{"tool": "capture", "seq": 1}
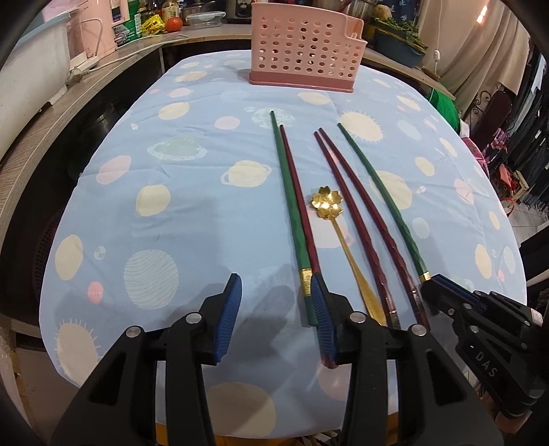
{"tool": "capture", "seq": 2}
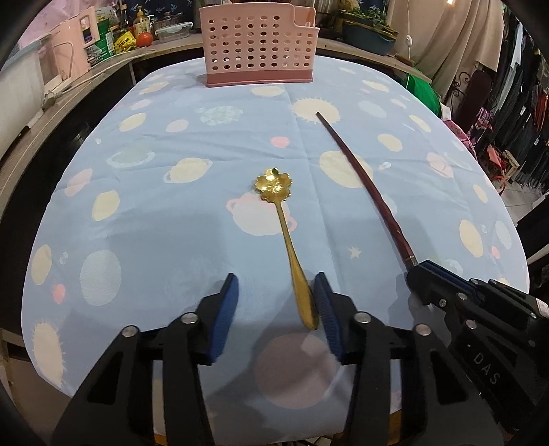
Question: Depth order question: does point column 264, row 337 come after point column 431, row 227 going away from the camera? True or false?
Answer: false

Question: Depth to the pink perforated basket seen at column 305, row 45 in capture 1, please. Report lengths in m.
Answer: roughly 0.230 m

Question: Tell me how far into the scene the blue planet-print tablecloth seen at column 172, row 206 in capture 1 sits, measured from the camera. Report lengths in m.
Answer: roughly 0.162 m

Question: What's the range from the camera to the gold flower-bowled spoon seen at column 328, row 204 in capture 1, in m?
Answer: roughly 0.168 m

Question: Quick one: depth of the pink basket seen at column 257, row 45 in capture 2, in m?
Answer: roughly 0.235 m

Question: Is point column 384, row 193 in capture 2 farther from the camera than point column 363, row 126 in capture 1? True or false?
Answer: false

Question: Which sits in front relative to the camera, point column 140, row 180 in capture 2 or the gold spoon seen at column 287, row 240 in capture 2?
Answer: the gold spoon seen at column 287, row 240 in capture 2

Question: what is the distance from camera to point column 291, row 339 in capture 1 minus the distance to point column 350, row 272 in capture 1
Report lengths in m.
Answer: roughly -0.026 m

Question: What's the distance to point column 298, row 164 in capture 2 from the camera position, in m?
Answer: roughly 0.184 m

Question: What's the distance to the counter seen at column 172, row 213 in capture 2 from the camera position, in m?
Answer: roughly 0.150 m

